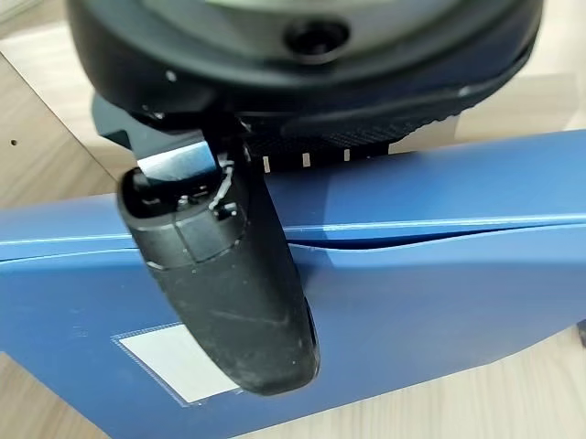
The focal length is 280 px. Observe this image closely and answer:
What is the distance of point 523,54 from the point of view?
0.050m

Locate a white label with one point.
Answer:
(169, 361)

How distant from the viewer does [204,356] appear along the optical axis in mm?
140

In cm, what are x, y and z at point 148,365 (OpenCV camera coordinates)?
(-7.2, 6.9, 13.9)

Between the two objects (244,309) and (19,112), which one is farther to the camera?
(19,112)

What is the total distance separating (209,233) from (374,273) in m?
0.065

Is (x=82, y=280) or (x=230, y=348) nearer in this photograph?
(x=230, y=348)

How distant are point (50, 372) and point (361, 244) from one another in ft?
0.536

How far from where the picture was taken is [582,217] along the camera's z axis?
0.304ft

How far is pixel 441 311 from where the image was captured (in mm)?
131

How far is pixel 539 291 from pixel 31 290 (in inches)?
8.50

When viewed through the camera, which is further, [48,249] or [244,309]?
[48,249]

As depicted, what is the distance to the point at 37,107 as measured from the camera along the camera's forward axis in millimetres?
301

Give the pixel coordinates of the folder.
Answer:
[439,275]

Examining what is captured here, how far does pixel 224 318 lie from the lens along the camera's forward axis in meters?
0.069

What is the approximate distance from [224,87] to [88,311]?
112mm

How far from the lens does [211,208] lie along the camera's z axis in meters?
0.055

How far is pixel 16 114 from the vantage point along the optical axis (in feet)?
0.920

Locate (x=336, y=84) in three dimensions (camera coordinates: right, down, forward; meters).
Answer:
(0.008, -0.025, 0.047)
